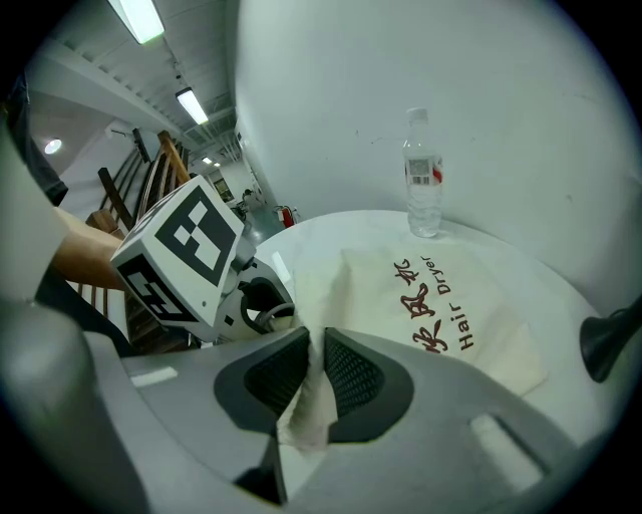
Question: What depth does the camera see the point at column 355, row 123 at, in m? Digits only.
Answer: 0.365

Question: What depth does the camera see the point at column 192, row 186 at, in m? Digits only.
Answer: 0.076

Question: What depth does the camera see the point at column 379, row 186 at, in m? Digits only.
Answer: 0.434

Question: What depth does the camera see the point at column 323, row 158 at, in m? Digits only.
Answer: 0.628

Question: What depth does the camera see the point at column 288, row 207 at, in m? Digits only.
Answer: 1.961

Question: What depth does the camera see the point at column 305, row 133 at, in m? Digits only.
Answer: 0.627

